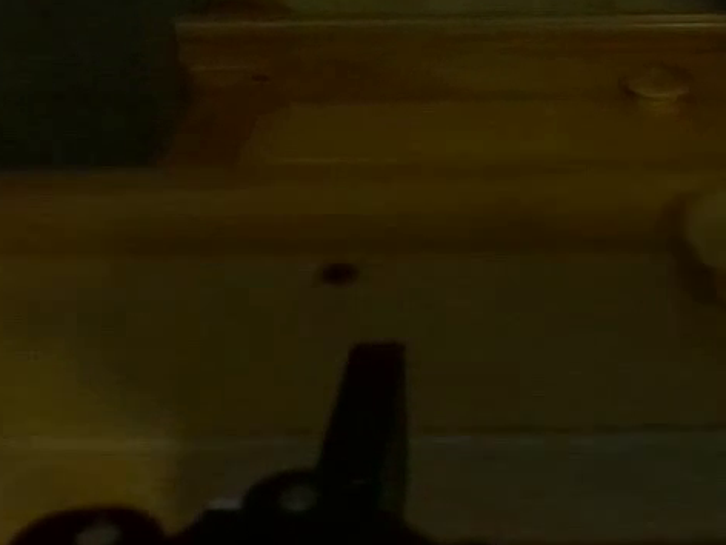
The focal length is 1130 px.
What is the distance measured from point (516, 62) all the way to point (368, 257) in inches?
20.85

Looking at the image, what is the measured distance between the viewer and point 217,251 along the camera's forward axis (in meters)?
0.314

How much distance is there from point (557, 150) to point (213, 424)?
0.457 meters

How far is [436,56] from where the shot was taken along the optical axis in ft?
2.724

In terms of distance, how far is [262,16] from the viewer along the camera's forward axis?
914 millimetres

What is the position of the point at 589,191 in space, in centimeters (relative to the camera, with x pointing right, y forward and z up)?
(6.4, 31.4, 2.3)

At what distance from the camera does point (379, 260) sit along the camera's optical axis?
0.986ft

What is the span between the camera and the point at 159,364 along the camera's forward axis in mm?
279

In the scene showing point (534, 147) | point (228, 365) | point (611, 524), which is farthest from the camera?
point (534, 147)

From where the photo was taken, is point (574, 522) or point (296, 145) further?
point (296, 145)

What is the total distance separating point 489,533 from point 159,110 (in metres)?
0.858

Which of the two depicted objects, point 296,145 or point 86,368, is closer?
point 86,368

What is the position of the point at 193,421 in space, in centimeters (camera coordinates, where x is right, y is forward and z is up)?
(-3.7, 26.2, -3.3)

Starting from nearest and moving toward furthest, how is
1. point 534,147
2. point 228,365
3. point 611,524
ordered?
point 611,524 → point 228,365 → point 534,147

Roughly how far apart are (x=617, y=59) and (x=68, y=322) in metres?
0.580

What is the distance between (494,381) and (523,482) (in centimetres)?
2.9

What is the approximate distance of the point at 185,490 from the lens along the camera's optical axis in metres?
0.248

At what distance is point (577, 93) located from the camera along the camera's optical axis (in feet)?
2.432

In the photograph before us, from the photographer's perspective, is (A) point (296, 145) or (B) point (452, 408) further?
(A) point (296, 145)

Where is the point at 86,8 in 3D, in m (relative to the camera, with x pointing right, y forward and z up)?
(-0.233, 0.994, 0.226)

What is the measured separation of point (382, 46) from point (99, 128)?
327 millimetres

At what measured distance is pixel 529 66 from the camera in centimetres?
79.1

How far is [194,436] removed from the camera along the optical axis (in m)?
0.258
